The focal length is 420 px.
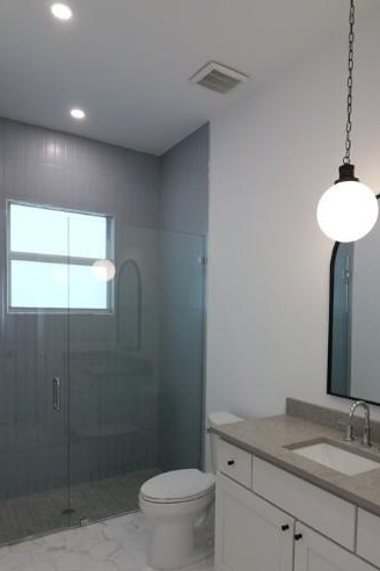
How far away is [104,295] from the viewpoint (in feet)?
9.97

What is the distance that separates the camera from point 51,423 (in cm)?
295

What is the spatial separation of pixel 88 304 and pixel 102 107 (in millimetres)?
1317

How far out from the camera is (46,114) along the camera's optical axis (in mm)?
3081

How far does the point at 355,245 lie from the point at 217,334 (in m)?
1.27

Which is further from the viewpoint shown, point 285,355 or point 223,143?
point 223,143

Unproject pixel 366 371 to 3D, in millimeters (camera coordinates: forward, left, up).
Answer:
(1850, -825, -405)

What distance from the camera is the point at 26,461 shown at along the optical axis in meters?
2.94

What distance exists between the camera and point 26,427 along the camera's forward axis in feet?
9.65

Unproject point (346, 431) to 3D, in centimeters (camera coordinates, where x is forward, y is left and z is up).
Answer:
(180, -72, -67)

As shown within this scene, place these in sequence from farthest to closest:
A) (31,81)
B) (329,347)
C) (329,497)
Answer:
(31,81) → (329,347) → (329,497)

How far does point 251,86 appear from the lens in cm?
265

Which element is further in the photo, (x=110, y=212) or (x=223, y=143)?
(x=110, y=212)

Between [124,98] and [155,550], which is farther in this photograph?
[124,98]

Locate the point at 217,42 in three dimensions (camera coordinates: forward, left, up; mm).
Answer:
(2247, -146, 1210)

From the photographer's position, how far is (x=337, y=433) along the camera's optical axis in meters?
1.89

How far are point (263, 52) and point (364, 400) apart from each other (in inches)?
73.1

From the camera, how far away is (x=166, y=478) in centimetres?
232

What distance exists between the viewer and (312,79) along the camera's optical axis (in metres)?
2.28

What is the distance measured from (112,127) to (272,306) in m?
1.84

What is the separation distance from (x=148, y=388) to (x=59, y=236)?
1288 millimetres

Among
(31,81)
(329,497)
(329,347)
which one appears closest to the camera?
(329,497)

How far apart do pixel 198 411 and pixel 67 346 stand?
1.06 metres
